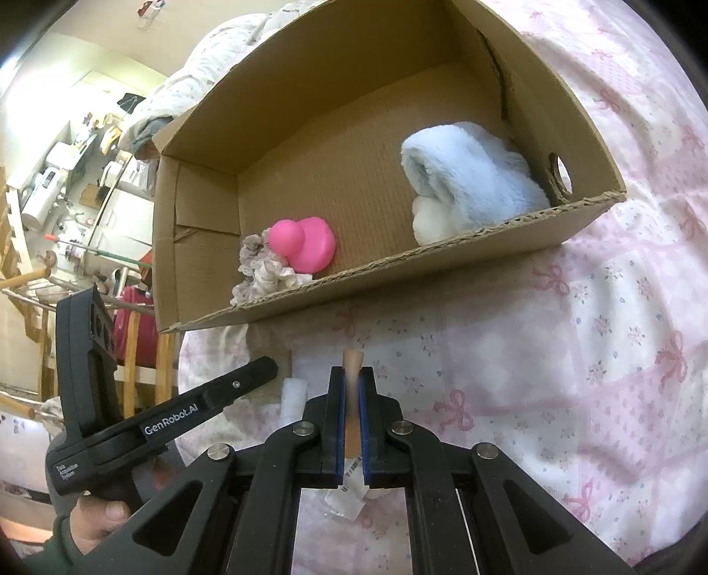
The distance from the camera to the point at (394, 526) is 12.4 cm.
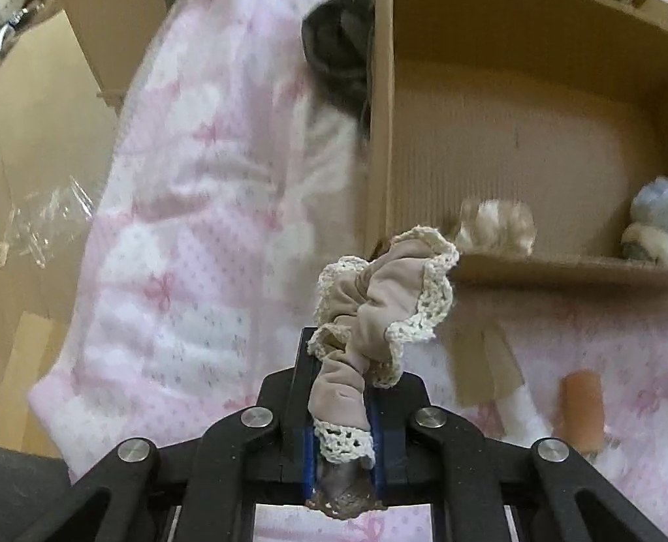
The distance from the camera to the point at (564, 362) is 21.3 cm.
